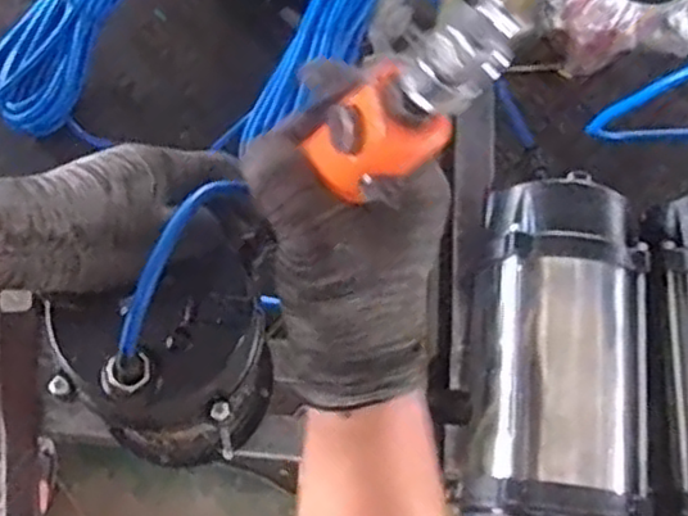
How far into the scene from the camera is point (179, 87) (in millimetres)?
773

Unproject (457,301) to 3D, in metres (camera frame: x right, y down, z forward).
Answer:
(0.098, 0.037, 0.739)

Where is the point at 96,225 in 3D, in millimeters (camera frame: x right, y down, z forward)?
(-120, -16, 391)

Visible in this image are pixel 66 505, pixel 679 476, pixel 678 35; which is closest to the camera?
pixel 679 476

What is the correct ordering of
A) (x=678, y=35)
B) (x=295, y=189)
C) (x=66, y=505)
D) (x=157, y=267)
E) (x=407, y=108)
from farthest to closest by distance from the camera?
(x=66, y=505) → (x=678, y=35) → (x=157, y=267) → (x=295, y=189) → (x=407, y=108)

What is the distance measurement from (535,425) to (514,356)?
0.050m

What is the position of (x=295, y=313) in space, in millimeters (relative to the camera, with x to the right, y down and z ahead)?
(-21, 24, 363)

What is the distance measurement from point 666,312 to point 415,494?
0.367 m

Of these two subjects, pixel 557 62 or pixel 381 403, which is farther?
pixel 557 62

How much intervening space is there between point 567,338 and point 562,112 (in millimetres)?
262

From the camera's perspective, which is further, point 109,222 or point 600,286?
point 600,286

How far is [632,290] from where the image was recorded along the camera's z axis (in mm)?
637

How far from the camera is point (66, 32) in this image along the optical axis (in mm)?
712

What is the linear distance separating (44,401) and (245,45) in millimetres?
368

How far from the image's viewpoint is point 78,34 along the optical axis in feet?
2.337

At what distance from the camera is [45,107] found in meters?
0.706

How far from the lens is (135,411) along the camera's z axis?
0.444 meters

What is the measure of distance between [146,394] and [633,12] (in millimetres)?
527

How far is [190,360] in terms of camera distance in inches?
17.41

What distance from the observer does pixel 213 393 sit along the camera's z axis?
473 mm

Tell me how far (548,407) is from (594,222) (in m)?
0.144

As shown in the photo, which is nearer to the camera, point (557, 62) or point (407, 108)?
point (407, 108)

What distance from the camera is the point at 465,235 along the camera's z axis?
29.31 inches
